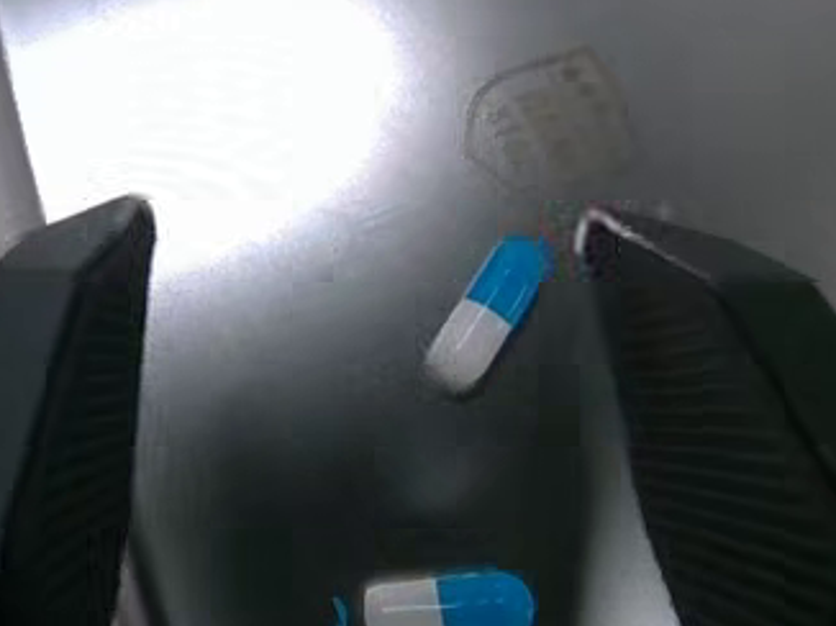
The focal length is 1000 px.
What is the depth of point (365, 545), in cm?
12.1
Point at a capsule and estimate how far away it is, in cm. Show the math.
Pixel: (478, 606)
Edge pixels: (364, 617), (533, 604)
Size in the image = sqrt((533 - 364)**2 + (617 - 604)**2) = 169 px
True size ~ 2.0 cm
Distance = focal length * true size / size in the image = 1000 * 2.0 / 169 = 11.8 cm
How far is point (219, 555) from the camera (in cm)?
12.2
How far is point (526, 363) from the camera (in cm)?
12.8
